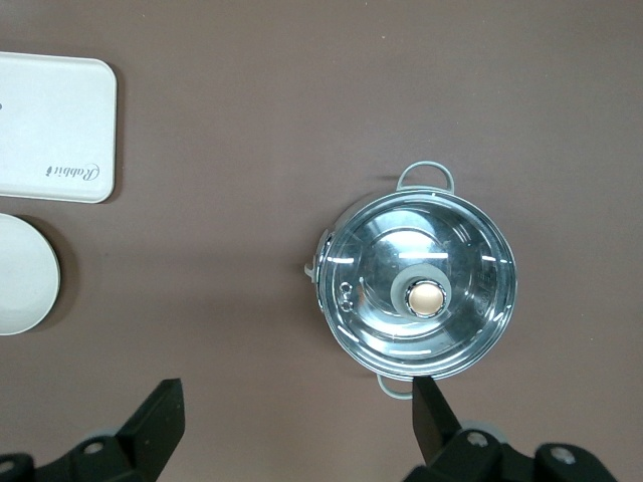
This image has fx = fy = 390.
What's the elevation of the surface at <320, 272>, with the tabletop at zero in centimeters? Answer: 12.0 centimeters.
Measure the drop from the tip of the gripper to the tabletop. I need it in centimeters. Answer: 45.2 centimeters.
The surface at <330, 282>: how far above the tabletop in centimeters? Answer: 12.4 centimeters.
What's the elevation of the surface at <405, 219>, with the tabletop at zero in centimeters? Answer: 5.7 centimeters.
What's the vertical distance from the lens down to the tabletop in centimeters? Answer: 60.8 centimeters.
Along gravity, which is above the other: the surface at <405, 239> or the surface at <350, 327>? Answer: The surface at <350, 327>.
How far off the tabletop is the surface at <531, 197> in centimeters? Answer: 0.0 centimeters.
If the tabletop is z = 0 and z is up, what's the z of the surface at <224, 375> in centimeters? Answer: 0.0 centimeters.
